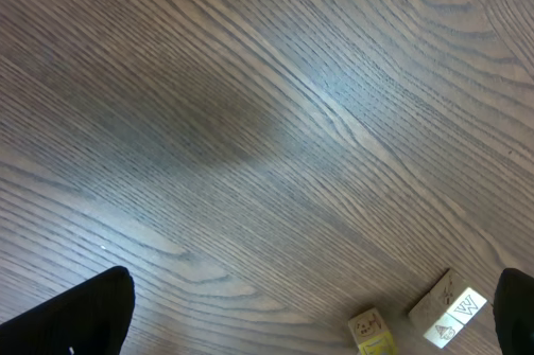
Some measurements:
shift to point the fingers at the W-sided cube at x=441, y=314 = Right 11.6cm / down 17.9cm.
the W-sided cube at x=441, y=314 z distance from camera = 30.2cm.
